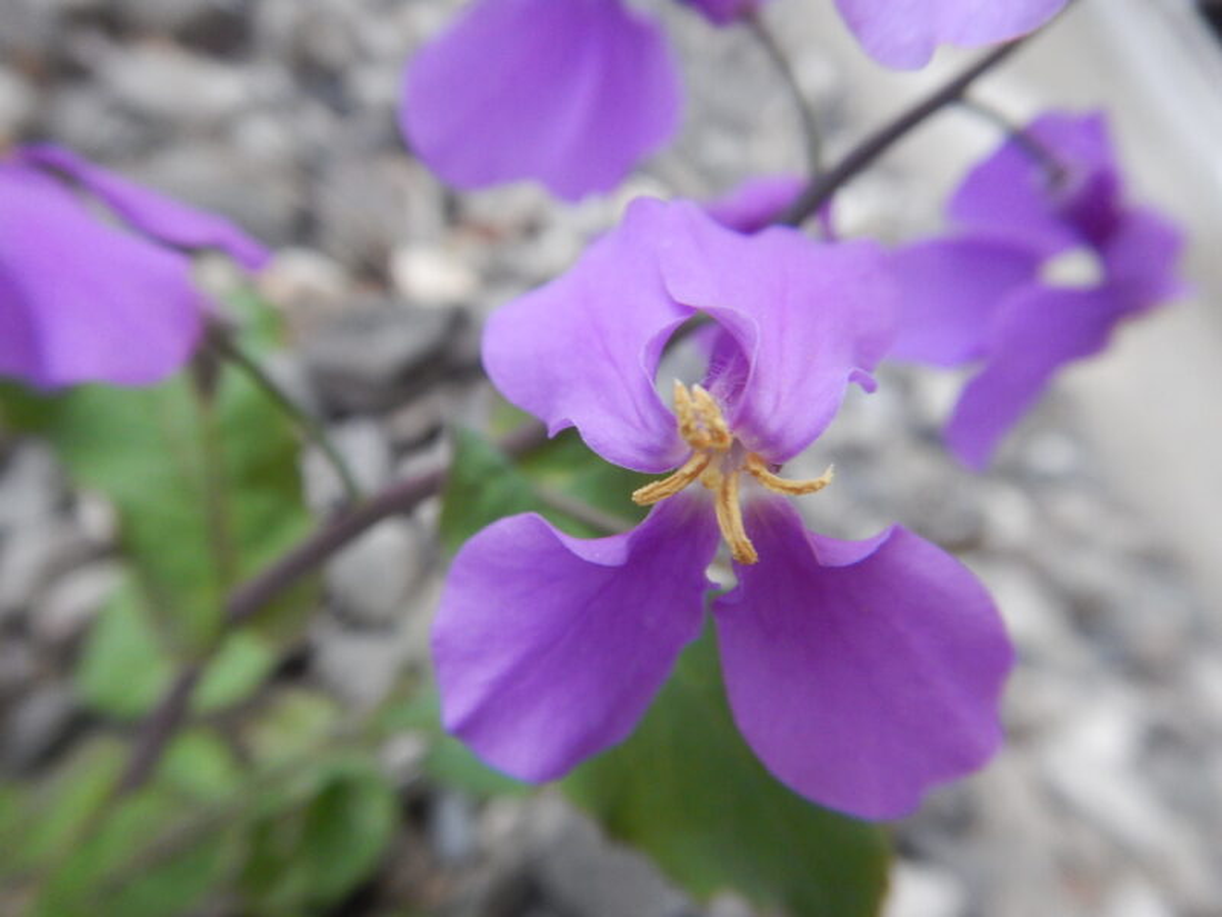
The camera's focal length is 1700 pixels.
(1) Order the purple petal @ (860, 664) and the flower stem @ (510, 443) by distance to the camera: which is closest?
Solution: purple petal
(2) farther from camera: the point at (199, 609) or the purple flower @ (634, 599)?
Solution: point at (199, 609)
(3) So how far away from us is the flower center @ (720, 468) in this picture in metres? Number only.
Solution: 0.083
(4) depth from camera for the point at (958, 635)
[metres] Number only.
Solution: 0.081
